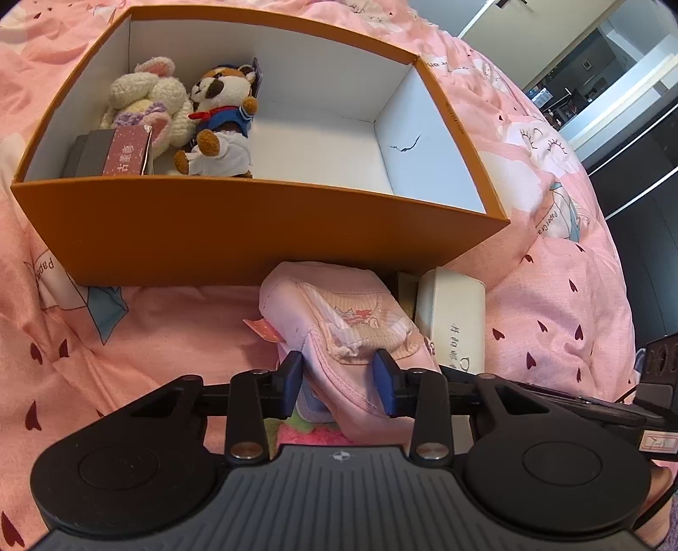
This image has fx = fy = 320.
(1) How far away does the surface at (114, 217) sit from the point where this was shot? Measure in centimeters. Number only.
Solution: 12.1
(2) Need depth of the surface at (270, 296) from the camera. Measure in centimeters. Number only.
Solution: 17.5
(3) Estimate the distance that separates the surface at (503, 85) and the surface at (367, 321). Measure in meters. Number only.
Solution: 1.119
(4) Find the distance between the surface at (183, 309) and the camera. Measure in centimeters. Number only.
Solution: 20.6
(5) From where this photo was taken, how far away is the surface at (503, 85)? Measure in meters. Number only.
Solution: 0.835
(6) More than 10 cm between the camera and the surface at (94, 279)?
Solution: yes
